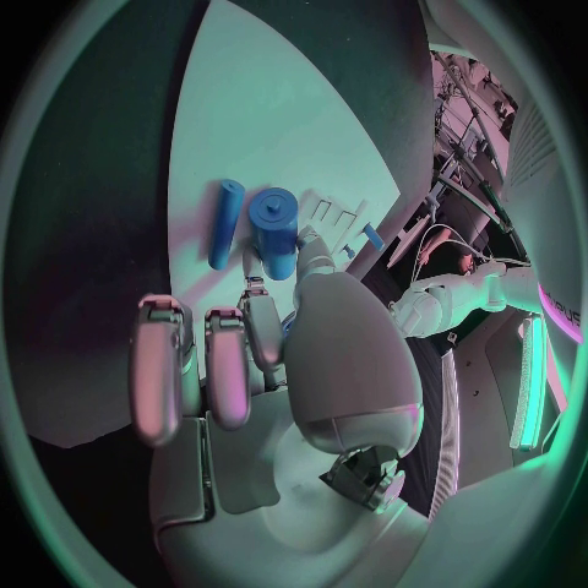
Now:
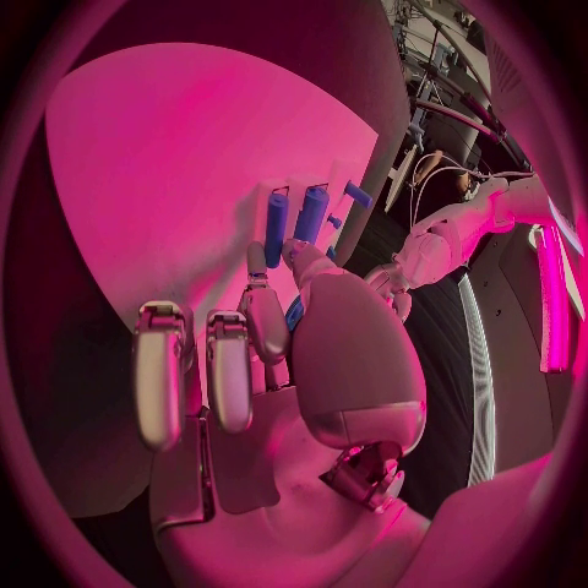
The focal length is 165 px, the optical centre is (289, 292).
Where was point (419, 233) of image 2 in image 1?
[417, 289]
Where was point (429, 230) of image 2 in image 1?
[426, 290]
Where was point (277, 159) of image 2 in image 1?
[329, 177]
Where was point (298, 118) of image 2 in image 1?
[351, 154]
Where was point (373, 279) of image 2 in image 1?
hidden
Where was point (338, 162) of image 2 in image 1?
[366, 202]
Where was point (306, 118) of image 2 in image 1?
[356, 156]
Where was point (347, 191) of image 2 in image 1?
[365, 230]
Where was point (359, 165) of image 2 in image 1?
[379, 213]
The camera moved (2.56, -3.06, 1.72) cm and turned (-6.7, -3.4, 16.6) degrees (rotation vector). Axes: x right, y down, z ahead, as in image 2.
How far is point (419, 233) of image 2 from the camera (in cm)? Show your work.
In image 1: (417, 289)
Lens distortion: too large to triangulate
Estimated depth ≈ 28.5 cm
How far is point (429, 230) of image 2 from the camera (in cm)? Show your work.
In image 1: (426, 290)
Lens distortion: too large to triangulate
Estimated depth ≈ 27.3 cm
